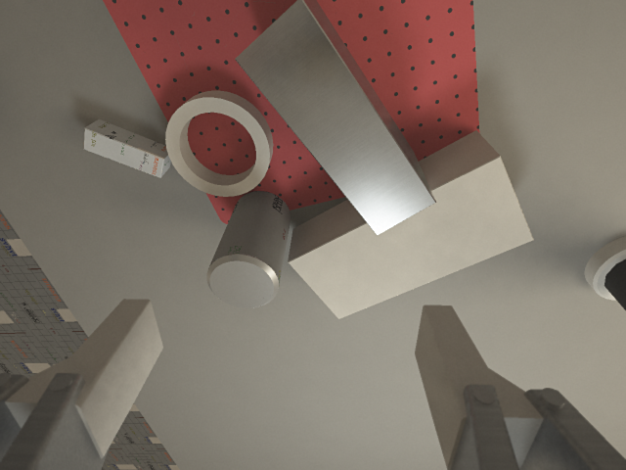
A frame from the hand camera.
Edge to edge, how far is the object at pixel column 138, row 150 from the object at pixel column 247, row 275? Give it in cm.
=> 8
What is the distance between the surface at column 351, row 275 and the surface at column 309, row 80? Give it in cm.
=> 22
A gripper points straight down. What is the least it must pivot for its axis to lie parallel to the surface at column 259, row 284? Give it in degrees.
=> 90
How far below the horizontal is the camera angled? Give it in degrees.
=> 54
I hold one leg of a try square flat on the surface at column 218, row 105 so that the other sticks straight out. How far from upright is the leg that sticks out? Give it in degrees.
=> 0
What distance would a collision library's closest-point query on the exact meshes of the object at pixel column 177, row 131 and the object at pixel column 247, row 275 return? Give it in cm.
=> 1
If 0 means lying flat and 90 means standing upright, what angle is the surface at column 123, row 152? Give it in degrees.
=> 0
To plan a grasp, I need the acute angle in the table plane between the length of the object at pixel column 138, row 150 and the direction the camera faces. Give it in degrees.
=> 71
